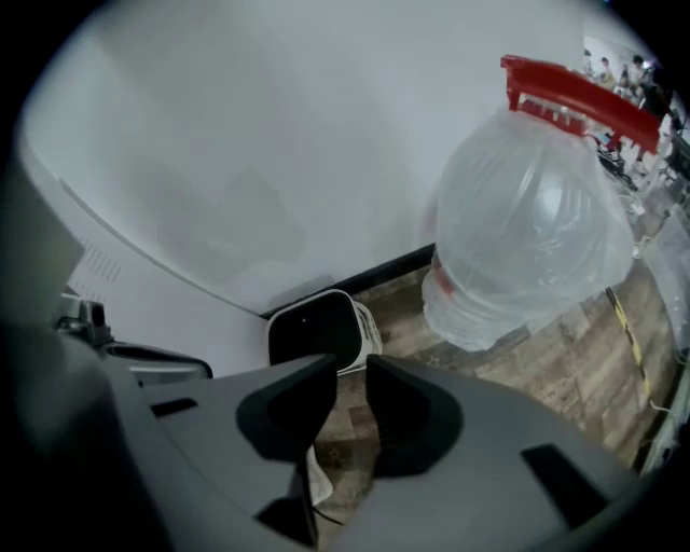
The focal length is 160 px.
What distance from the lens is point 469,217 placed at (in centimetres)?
16.0

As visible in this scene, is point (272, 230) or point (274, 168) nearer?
point (274, 168)

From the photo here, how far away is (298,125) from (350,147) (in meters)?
0.083

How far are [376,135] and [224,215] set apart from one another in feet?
0.956

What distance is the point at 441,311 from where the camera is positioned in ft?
1.067

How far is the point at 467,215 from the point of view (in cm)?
16.2

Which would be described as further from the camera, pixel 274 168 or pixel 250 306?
pixel 250 306

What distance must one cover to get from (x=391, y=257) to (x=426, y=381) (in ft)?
1.377

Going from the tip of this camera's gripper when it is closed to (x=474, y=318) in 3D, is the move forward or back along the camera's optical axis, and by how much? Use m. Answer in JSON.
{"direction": "forward", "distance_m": 0.125}

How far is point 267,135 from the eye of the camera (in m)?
0.170

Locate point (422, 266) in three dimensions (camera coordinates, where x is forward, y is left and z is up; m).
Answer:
(0.518, -0.252, 0.024)

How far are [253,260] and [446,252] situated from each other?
393mm

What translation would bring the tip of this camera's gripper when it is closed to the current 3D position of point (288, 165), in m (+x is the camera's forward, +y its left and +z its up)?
(0.106, 0.083, 0.219)

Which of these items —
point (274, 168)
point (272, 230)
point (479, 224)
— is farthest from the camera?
point (272, 230)

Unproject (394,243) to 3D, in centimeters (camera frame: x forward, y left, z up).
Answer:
(40.9, -12.2, 8.0)

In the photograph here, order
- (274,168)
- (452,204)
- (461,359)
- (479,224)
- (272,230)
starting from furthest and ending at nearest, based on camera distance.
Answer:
1. (461,359)
2. (272,230)
3. (274,168)
4. (452,204)
5. (479,224)

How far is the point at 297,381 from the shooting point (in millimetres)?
65

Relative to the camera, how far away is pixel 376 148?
0.712 ft

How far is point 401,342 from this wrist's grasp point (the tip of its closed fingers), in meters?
0.413

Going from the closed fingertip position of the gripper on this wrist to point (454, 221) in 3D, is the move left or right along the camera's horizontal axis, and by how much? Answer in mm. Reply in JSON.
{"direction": "right", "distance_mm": 147}

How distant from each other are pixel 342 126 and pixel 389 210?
0.187m

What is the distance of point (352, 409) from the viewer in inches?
16.00

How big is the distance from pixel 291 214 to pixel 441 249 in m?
0.270

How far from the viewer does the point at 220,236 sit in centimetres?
27.5

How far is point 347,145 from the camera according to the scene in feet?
0.678

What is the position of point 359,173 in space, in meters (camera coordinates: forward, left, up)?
(0.248, -0.021, 0.171)

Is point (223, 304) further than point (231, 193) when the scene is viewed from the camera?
Yes
